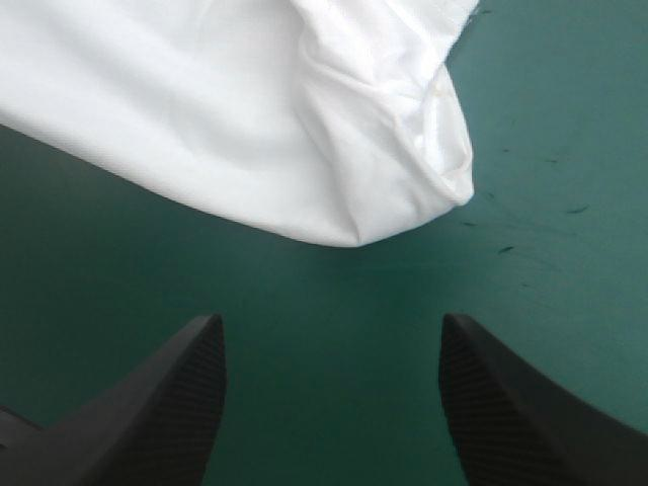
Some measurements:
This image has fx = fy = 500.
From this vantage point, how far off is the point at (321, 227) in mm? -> ~225 millimeters.
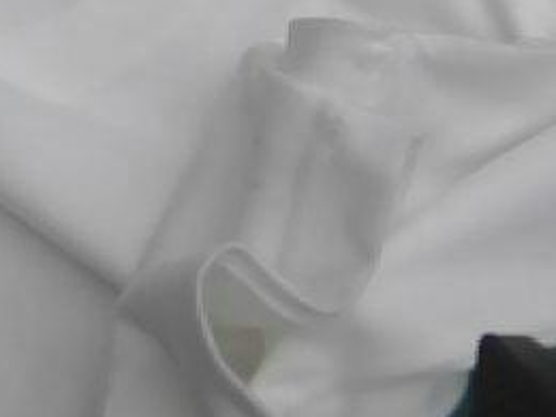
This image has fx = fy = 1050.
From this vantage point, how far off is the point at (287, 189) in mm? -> ~260 millimeters.
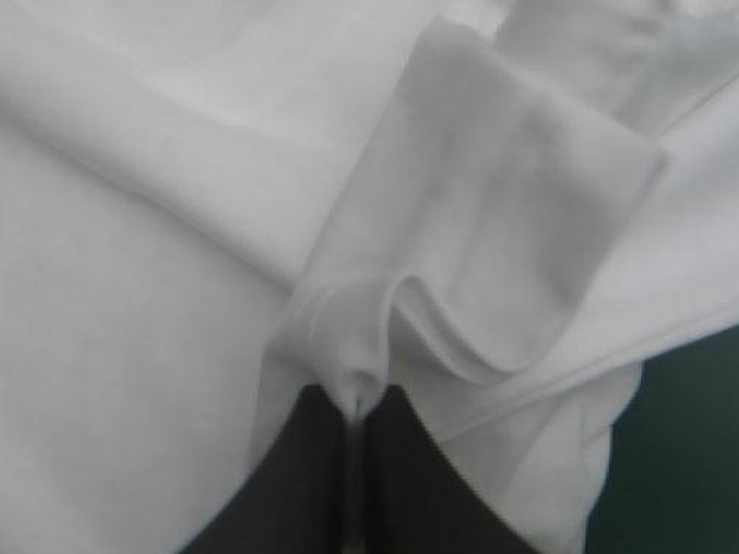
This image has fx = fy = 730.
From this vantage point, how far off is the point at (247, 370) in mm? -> ~195 millimeters.
